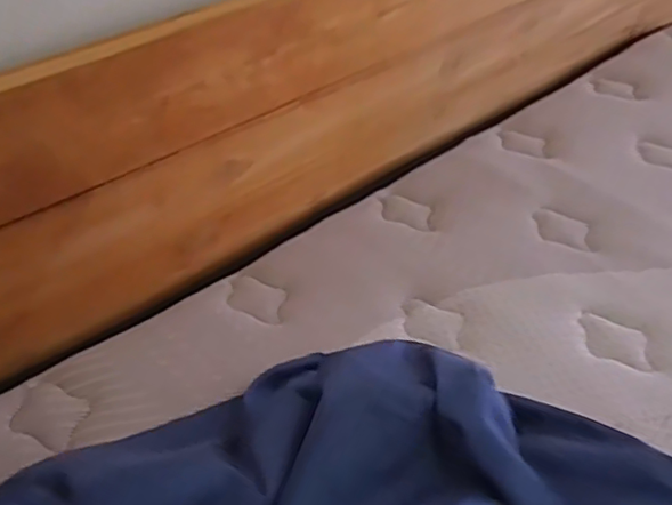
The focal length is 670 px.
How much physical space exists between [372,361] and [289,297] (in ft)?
0.692

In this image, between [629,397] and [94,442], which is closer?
[94,442]

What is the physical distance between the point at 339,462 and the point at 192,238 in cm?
35.0

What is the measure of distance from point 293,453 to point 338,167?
46.3 cm

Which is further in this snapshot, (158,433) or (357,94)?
(357,94)

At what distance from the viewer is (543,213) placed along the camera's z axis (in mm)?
978

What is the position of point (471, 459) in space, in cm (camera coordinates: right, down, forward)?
(10.5, 16.6, 54.1)

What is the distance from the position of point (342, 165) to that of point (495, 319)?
0.285 metres

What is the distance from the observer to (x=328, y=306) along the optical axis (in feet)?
2.605

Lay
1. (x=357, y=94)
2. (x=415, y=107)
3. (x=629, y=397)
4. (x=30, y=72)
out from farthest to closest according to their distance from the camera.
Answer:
(x=415, y=107) → (x=357, y=94) → (x=629, y=397) → (x=30, y=72)

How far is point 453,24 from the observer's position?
96.6 cm

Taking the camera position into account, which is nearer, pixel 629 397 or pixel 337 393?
pixel 337 393

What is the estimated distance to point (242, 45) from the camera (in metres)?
0.685

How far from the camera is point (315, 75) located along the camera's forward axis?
80.6 cm

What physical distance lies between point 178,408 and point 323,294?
0.242m

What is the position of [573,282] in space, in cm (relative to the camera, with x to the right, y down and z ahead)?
(28.0, 4.3, 88.3)

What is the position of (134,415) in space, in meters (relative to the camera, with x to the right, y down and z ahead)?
(-0.201, 0.161, 0.625)

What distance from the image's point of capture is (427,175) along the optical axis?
101.7 centimetres

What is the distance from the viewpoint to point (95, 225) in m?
0.655

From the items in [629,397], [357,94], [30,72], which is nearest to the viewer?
[30,72]

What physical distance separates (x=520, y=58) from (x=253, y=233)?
1.791 feet

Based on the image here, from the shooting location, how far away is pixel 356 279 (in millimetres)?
832

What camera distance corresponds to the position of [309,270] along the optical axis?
2.751 ft
